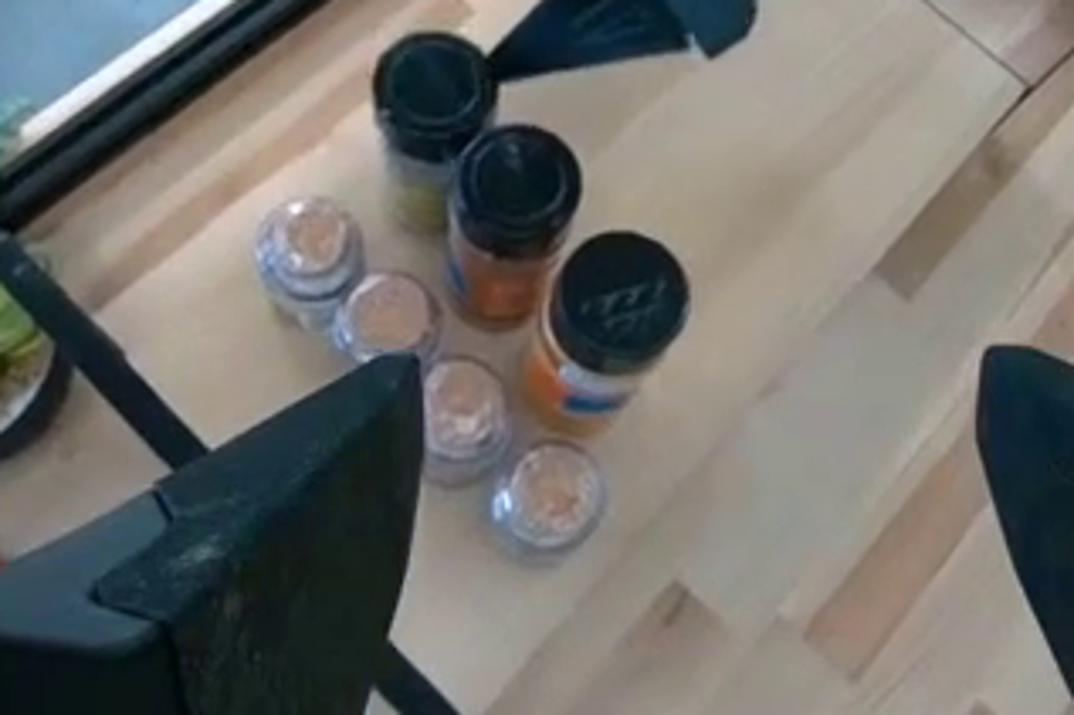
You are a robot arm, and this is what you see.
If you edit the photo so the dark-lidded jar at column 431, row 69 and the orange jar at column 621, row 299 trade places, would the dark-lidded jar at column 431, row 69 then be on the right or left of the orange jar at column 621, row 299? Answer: right
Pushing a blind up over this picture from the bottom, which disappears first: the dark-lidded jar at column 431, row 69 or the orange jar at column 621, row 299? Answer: the orange jar
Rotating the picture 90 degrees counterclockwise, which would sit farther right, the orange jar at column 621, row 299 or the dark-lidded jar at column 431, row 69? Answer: the orange jar
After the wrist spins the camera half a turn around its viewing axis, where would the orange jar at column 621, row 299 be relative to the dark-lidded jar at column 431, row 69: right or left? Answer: left
